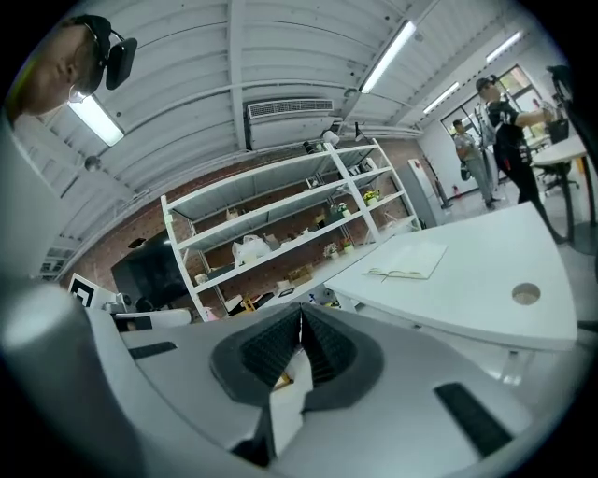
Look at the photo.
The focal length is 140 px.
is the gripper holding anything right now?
No, the gripper doesn't appear to be holding anything; its fingertips are together.

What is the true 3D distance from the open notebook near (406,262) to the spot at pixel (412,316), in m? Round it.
0.28

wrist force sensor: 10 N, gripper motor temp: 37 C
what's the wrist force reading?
10 N

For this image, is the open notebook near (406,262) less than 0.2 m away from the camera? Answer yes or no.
No

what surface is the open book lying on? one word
Table

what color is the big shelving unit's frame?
The shelving frame is white.

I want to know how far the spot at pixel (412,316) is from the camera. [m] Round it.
0.23

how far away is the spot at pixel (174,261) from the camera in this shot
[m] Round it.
1.26

